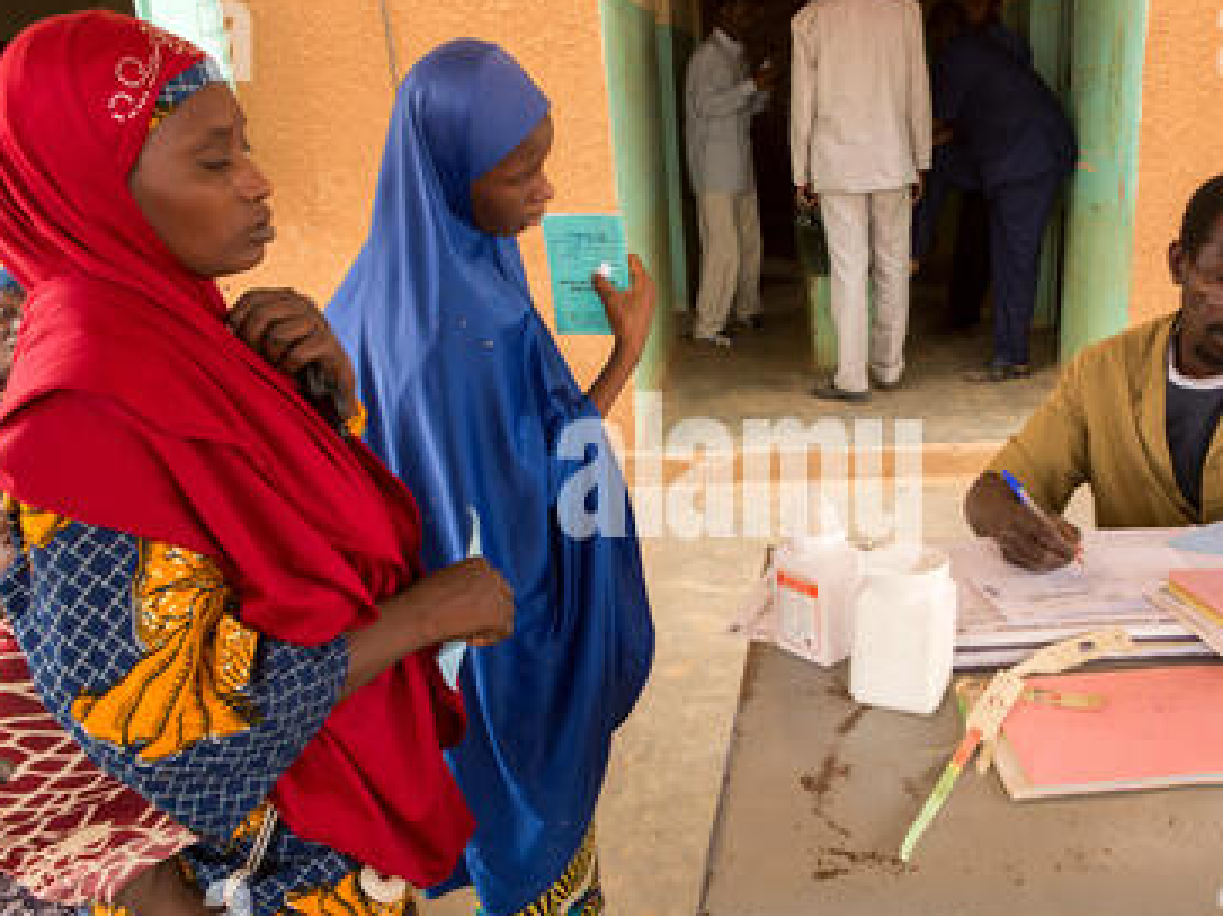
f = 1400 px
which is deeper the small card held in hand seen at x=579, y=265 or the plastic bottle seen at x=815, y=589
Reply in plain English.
Out of the small card held in hand seen at x=579, y=265 and the plastic bottle seen at x=815, y=589, the one further from the camera is the small card held in hand.
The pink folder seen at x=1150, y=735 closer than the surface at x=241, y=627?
no
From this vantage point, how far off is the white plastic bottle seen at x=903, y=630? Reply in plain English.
The z-distance from the camera to the white plastic bottle seen at x=903, y=630 is 1.32 meters.
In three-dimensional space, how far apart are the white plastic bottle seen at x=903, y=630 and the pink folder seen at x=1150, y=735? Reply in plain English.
Straight-line distance, the white plastic bottle seen at x=903, y=630 to the pink folder seen at x=1150, y=735: 0.24 meters.
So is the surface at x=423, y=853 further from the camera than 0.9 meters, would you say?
yes
